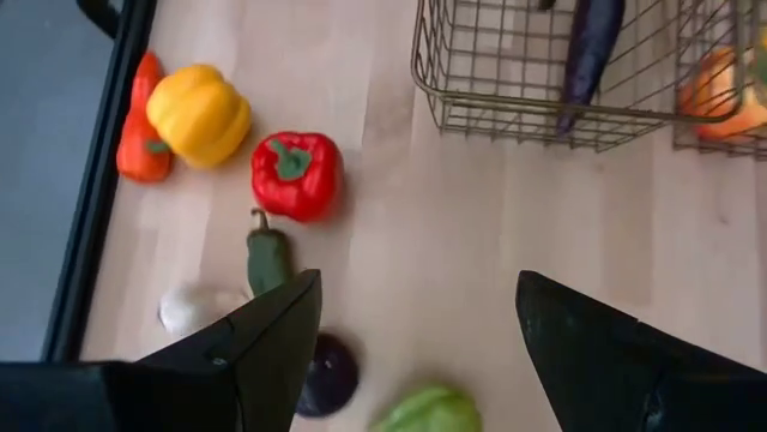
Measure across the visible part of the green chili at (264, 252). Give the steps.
Actual size ~ 3.5 cm
Edges: (249, 253), (291, 252)
Size in pixels = sqrt((291 - 249)**2 + (253 - 252)**2) = 42 px
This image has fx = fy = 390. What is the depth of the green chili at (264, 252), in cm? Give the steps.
Depth = focal length * actual size / size in pixels = 390 * 3.5 / 42 = 32.5 cm
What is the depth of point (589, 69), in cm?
34.5
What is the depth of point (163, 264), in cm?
36.6
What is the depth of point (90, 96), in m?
1.30
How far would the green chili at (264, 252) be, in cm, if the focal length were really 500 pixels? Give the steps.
Depth = focal length * actual size / size in pixels = 500 * 3.5 / 42 = 41.7 cm
